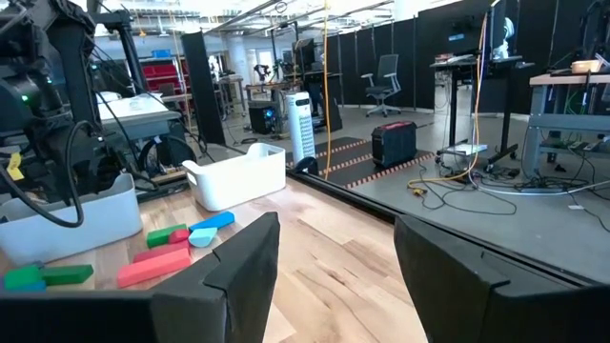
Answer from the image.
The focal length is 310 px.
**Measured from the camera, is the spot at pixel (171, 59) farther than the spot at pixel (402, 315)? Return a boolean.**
true

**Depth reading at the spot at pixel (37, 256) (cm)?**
approximately 47 centimeters

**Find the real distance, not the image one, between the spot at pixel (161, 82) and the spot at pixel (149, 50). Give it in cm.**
approximately 61 centimeters

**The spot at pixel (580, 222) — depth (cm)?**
approximately 202 centimeters

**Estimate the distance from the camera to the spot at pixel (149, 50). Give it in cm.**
approximately 468 centimeters

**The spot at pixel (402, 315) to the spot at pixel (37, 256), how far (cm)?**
approximately 54 centimeters

